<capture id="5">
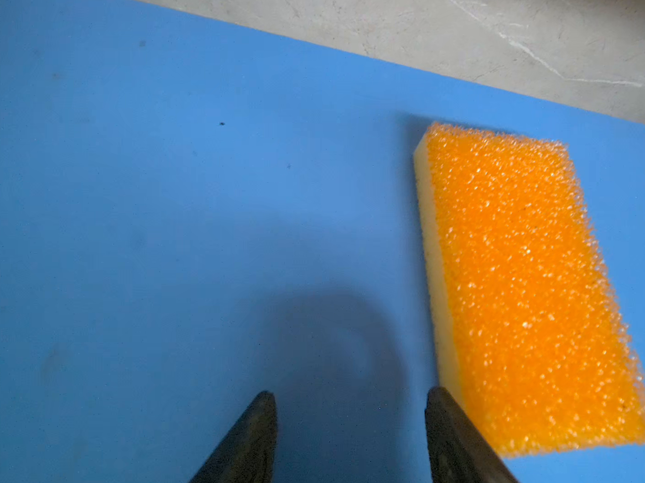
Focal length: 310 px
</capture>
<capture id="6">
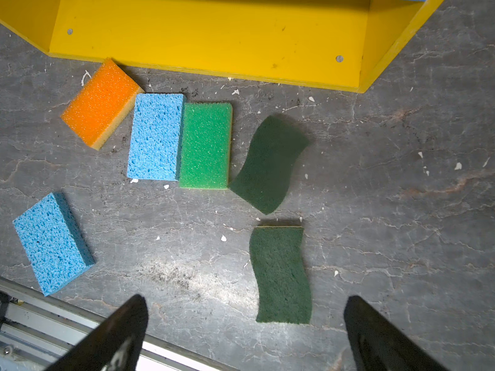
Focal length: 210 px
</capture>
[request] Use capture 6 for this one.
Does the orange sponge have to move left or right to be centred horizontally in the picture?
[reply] right
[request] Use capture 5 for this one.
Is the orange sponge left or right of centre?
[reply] right
